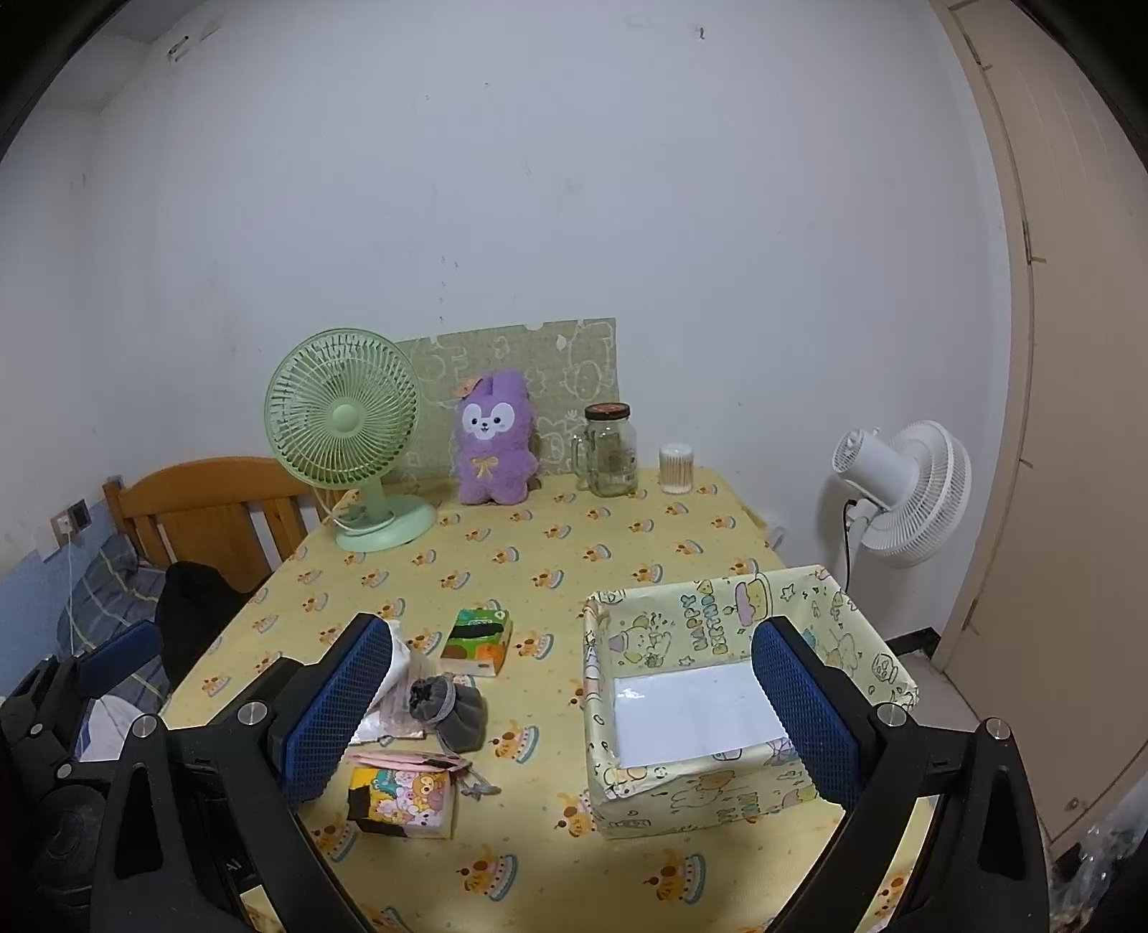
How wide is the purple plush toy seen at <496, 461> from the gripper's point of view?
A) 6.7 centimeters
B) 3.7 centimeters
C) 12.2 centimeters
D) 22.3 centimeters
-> C
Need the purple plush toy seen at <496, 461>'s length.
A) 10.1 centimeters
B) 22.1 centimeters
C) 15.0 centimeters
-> B
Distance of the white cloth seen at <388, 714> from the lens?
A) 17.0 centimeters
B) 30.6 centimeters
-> B
